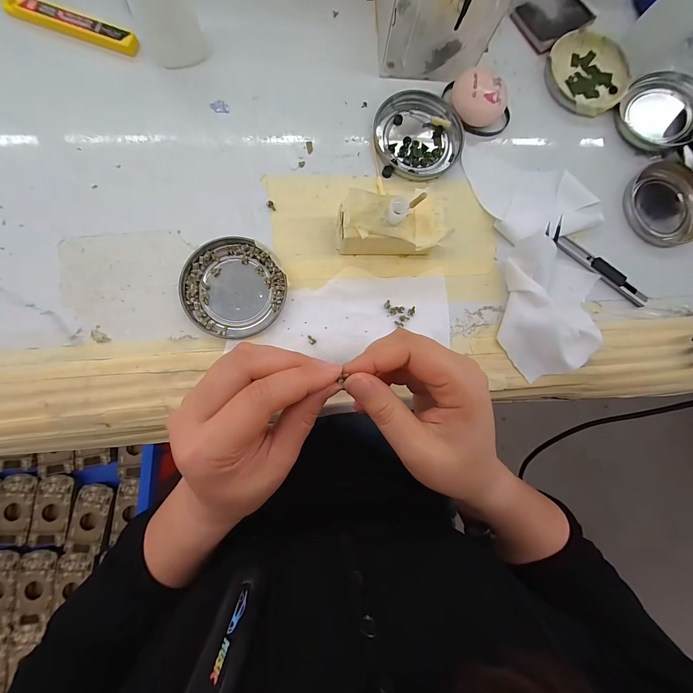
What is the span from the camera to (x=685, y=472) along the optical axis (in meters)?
1.106

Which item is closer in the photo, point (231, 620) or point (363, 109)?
point (231, 620)

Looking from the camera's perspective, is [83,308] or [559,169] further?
[559,169]

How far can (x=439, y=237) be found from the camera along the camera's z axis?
228 millimetres

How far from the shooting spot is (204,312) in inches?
9.43

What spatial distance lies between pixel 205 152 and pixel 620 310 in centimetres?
39.1

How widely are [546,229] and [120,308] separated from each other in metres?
0.364

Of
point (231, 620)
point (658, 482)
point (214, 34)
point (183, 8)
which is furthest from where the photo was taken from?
point (658, 482)

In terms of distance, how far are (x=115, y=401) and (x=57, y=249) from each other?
12.9cm

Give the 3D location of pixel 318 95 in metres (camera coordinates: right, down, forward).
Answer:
(-0.025, -0.224, 0.270)

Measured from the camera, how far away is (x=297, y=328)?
0.812ft

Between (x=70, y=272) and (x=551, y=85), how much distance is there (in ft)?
1.501

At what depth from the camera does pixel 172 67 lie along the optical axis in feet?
0.842

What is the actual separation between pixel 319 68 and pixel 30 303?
313mm

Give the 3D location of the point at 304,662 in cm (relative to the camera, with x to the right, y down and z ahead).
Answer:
(-2.1, 15.5, 14.9)

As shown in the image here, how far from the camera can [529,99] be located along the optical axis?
0.288 meters

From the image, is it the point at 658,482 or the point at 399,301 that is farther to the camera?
the point at 658,482

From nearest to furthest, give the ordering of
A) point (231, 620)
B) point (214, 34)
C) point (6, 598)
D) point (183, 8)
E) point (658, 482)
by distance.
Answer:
point (231, 620), point (183, 8), point (214, 34), point (6, 598), point (658, 482)

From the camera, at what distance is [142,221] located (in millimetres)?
246

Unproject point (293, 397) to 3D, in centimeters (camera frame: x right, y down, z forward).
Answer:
(-2.6, 2.5, 14.8)

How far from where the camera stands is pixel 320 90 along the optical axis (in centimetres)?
27.2

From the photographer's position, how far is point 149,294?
9.42 inches

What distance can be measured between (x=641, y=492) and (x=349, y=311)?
5.595ft
